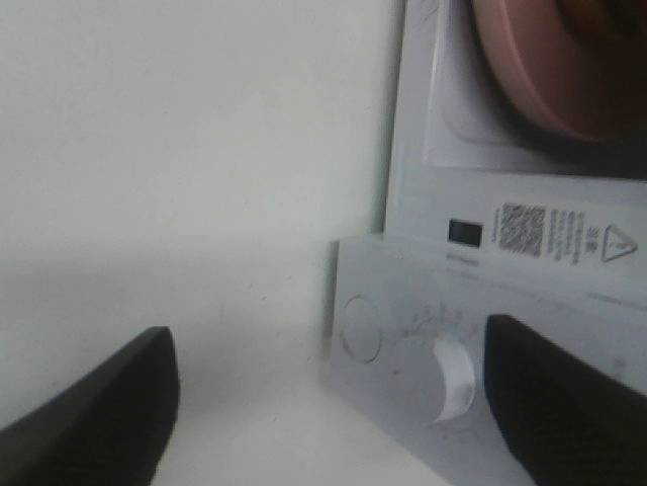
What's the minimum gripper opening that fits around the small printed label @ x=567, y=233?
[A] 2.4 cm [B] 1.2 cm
A
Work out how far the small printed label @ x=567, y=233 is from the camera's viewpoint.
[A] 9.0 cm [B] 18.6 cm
B
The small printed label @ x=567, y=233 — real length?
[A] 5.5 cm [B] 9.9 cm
A
